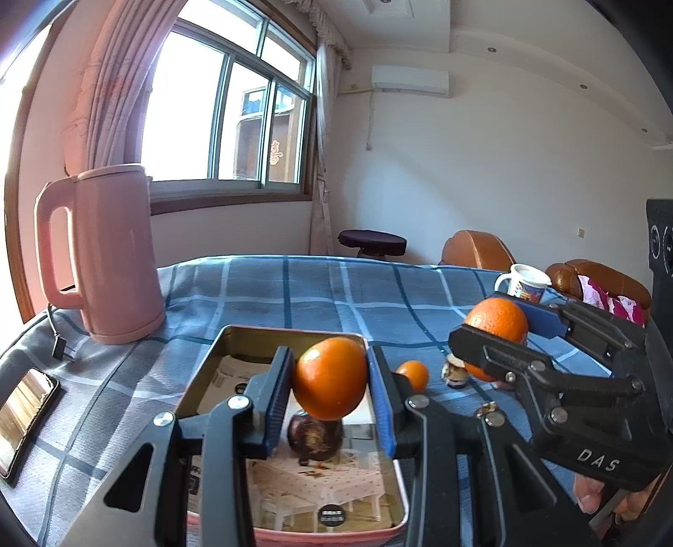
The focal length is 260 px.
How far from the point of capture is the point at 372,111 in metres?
2.15

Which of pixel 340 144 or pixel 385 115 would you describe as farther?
pixel 340 144

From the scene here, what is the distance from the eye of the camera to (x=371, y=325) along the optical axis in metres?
0.36

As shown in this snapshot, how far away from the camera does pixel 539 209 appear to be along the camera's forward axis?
1838 millimetres

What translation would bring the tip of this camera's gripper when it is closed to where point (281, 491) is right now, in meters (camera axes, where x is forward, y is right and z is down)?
(0.004, -0.032, 0.106)

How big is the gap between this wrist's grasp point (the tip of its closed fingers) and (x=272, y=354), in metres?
0.16

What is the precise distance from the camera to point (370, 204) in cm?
248.6

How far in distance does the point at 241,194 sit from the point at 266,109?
0.74 meters

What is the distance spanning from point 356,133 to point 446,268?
7.714 feet

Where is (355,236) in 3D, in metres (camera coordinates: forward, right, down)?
(2.137, 0.225, -0.433)

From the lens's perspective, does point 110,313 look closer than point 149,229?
Yes

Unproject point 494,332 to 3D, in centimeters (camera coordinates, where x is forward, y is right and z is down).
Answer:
(10.6, 8.1, 2.2)

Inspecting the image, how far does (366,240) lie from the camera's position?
6.813 ft

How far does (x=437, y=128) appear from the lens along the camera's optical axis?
199.2 cm

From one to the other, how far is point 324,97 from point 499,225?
205.2 cm

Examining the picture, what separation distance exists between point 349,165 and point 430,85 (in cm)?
123.3

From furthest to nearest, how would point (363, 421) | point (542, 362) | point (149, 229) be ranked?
point (149, 229) > point (363, 421) > point (542, 362)

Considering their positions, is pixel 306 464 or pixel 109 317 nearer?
pixel 306 464

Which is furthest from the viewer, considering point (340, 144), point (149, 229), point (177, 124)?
point (340, 144)

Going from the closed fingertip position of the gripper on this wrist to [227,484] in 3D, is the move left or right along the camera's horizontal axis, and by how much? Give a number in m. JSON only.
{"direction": "left", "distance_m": 0.024}

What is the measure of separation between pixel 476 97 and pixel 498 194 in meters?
1.04

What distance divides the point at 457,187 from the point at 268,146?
1.75 m

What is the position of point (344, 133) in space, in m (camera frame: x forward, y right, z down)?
(2.320, 0.159, -1.605)

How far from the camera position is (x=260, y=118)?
1.54m

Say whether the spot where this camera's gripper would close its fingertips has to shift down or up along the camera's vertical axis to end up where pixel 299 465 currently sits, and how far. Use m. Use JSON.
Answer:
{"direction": "down", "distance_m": 0.097}

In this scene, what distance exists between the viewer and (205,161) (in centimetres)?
122.0

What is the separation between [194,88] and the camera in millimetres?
925
